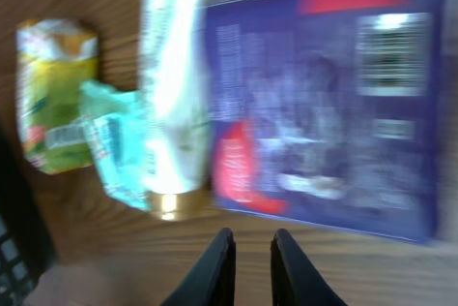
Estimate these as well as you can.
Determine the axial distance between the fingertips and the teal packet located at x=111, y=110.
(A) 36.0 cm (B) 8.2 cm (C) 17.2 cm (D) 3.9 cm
(C)
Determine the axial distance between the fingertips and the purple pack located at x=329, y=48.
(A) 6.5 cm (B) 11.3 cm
(A)
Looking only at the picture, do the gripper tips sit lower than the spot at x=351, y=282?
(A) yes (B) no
(B)
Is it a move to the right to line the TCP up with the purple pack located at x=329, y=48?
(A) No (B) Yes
(B)
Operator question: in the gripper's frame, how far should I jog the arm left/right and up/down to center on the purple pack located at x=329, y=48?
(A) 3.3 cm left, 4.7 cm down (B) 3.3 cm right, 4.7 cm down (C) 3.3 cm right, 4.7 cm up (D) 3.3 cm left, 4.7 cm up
(C)
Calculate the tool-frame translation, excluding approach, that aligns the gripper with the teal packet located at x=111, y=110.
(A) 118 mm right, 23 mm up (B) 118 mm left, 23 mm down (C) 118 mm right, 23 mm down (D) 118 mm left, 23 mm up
(B)
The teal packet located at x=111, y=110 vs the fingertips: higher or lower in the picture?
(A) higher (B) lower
(A)
